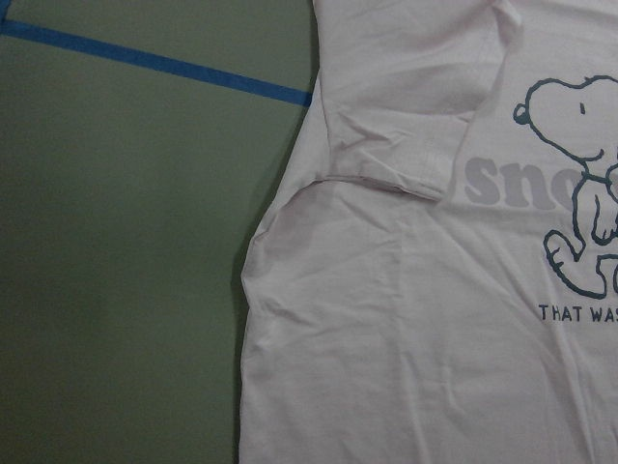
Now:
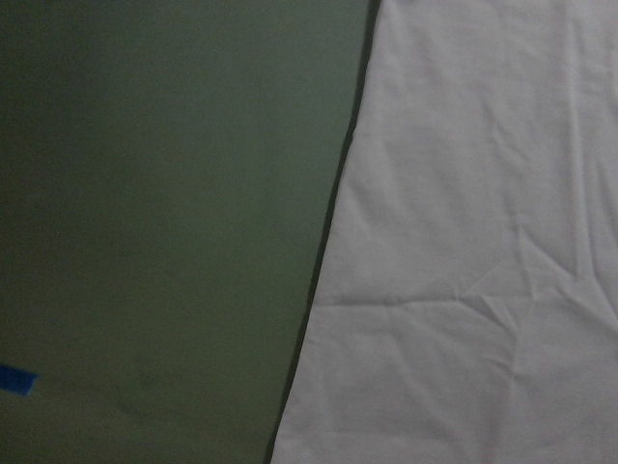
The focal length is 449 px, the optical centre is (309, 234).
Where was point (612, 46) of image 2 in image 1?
[440, 365]
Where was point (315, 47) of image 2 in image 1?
[191, 443]
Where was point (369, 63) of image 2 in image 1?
[239, 442]
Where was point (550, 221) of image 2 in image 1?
out of view
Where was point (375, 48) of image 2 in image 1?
[242, 428]
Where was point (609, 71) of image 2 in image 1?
[441, 387]
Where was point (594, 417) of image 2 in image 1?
out of view
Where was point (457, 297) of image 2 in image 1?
out of view
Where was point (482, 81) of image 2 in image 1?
[337, 429]
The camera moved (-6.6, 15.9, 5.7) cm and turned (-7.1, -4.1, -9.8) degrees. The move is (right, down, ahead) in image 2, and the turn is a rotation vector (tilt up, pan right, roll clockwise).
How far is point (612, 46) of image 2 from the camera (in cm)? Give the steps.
Same point in image 1: (440, 365)
Lens distortion: small
With the camera's turn undone = (440, 365) rotated by (7.1, 4.1, 9.8) degrees = (451, 331)
Disparity in y = 331 − 46 = 285 px
Pixels from centre = 331 − 234 = 97 px
Depth = (focal length × move down − pixels from centre × move ahead) ÷ disparity = (449 × 15.9 − 97 × 5.7) ÷ 285 = (7139.1 − 552.9) ÷ 285 = 6586.2 ÷ 285 = 23.1 cm
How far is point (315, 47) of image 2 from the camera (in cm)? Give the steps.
Same point in image 1: (191, 443)
Lens distortion: small
With the camera's turn undone = (191, 443) rotated by (7.1, 4.1, 9.8) degrees = (202, 357)
Disparity in y = 357 − 47 = 310 px
Pixels from centre = 357 − 234 = 123 px
Depth = (focal length × move down − pixels from centre × move ahead) ÷ disparity = (449 × 15.9 − 123 × 5.7) ÷ 310 = (7139.1 − 701.1) ÷ 310 = 6438 ÷ 310 = 20.8 cm
